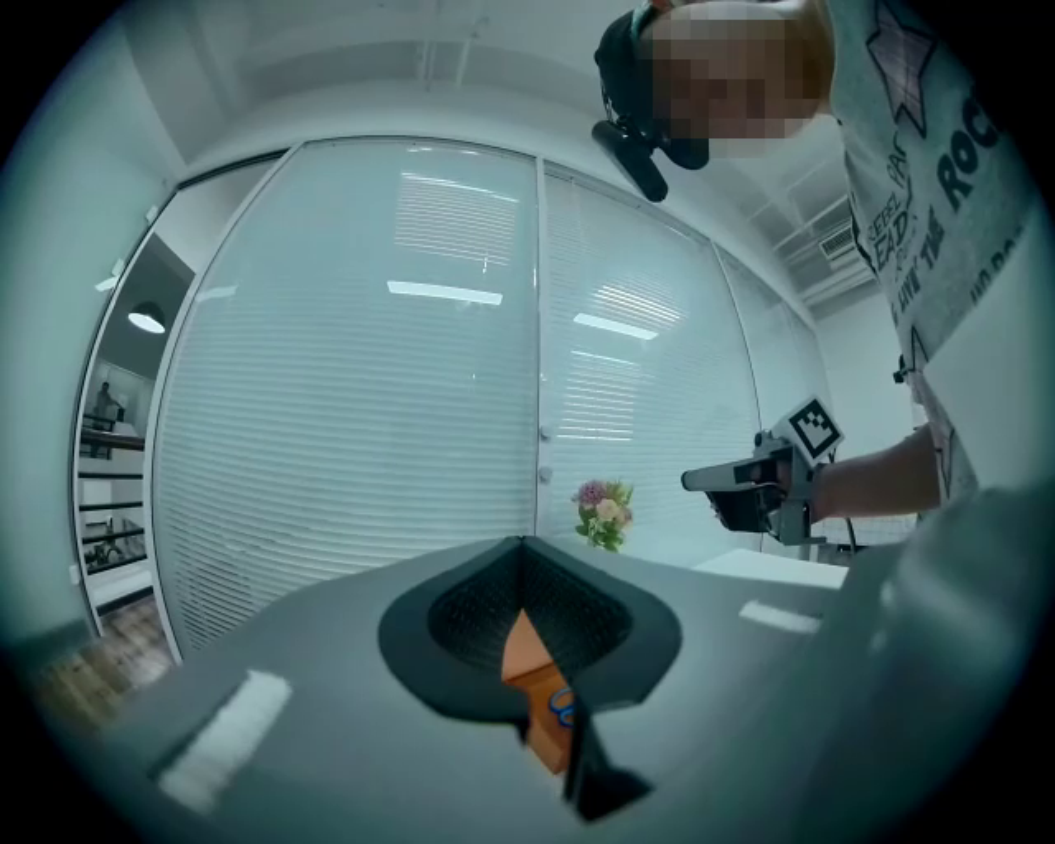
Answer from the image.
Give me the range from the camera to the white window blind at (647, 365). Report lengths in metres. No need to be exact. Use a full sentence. The white window blind at (647, 365) has a depth from the camera of 0.76 metres.
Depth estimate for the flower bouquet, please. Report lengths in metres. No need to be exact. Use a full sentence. The z-distance from the camera to the flower bouquet is 0.44 metres.
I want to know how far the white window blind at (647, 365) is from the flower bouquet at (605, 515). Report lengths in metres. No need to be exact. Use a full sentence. Between the white window blind at (647, 365) and the flower bouquet at (605, 515), the distance is 0.54 metres.
